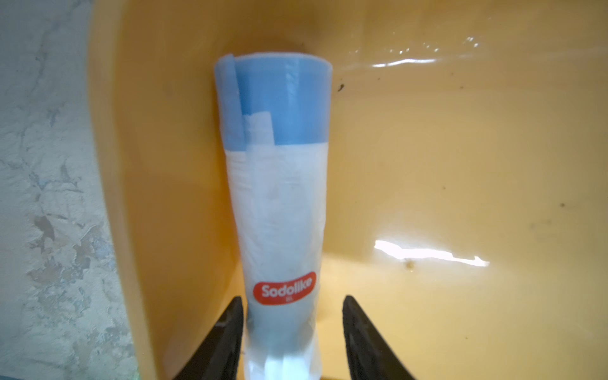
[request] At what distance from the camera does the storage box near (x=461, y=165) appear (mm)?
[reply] About 107 millimetres
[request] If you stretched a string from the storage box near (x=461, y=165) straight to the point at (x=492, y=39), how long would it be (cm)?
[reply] About 5.2 centimetres
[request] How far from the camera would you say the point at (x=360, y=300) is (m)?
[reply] About 0.133 metres
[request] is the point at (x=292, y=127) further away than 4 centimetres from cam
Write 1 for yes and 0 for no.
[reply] 1
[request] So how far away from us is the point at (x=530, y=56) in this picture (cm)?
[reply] About 9.2 centimetres
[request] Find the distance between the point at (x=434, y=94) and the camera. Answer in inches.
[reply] About 4.0 inches
